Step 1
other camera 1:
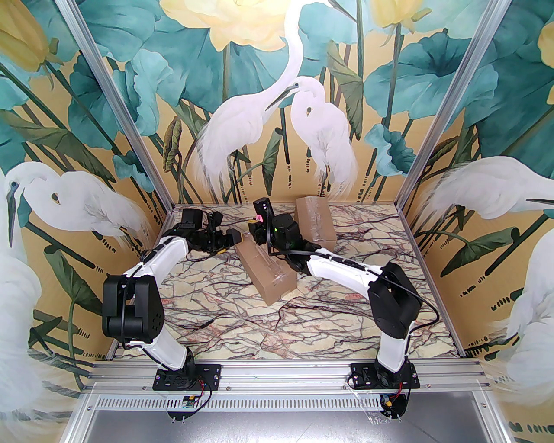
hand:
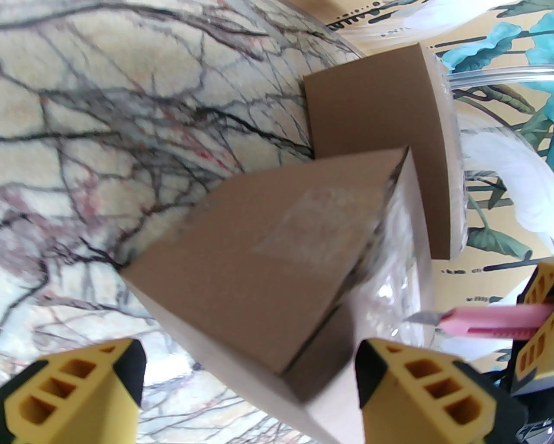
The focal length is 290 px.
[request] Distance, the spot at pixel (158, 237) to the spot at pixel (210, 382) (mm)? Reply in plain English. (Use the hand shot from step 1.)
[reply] roughly 150 millimetres
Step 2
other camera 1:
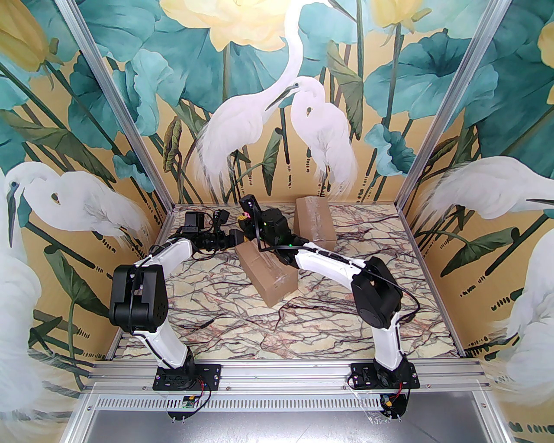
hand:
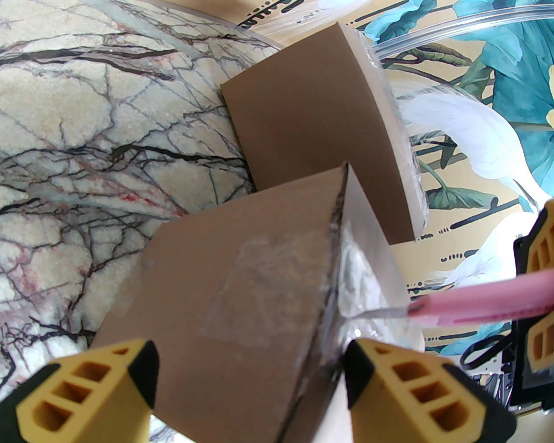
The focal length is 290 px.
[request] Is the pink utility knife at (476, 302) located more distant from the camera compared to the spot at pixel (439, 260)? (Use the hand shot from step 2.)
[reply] no
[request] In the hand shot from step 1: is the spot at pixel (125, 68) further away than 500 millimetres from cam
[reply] no
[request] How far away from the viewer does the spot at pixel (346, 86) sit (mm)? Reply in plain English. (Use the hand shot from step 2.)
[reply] It's roughly 243 millimetres from the lens.
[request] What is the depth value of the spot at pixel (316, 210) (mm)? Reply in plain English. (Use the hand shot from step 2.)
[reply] Around 130 millimetres.
